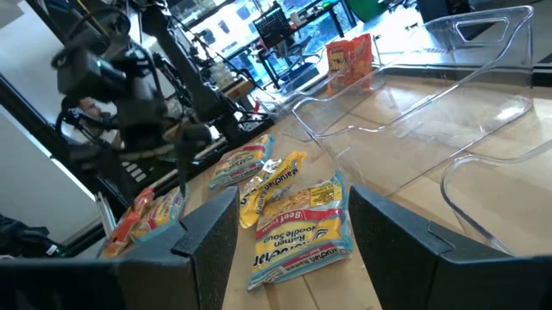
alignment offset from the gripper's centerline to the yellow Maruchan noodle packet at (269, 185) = left 0.018m, down 0.123m
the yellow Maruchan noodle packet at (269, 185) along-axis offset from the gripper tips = 0.256m
